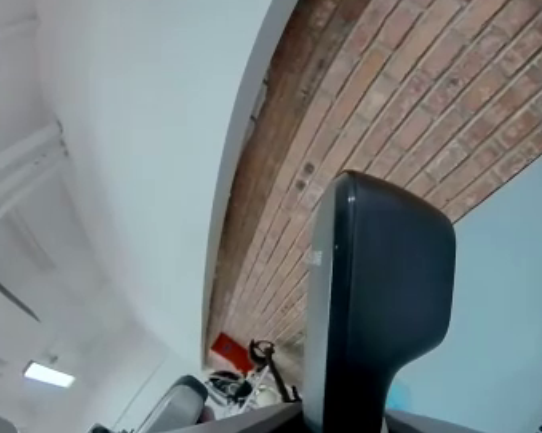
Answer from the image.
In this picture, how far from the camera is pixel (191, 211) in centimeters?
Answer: 104.4 cm
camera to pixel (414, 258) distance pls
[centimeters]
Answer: 7.3 cm
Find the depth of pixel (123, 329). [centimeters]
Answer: 414.6 cm
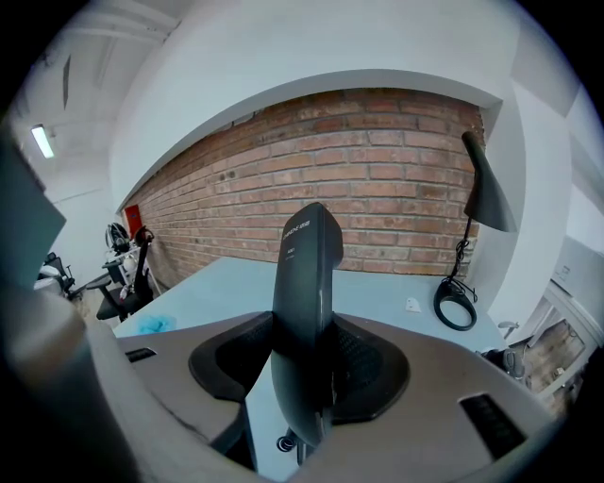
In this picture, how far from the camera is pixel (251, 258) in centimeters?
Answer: 75.1 cm
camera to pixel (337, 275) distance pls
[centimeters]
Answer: 55.4 cm
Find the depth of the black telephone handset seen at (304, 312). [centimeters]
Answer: 8.1 cm
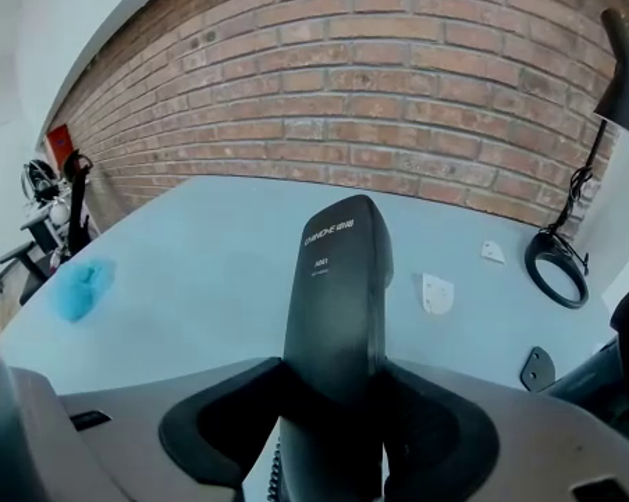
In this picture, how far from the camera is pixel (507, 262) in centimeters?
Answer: 29.6 cm
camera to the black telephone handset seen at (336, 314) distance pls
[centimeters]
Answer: 9.4 cm
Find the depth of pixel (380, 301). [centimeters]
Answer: 9.2 cm
